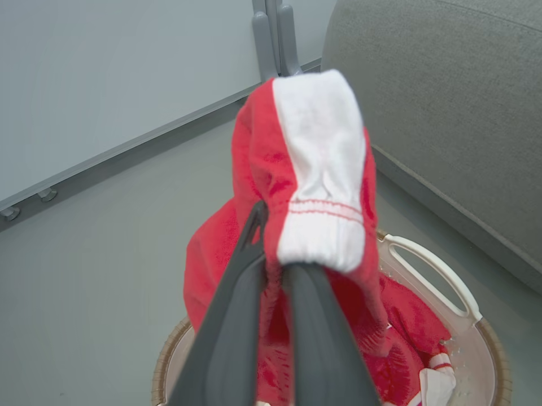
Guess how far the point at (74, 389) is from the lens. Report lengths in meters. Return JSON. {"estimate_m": 0.390}
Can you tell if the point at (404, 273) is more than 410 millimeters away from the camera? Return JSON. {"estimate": false}
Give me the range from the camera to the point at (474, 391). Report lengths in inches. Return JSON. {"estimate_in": 10.1}
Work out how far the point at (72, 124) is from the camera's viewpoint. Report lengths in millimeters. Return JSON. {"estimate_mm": 522}
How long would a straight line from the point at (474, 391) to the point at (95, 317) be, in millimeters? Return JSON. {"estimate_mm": 522}
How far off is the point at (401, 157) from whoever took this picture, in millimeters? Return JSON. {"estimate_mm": 420}
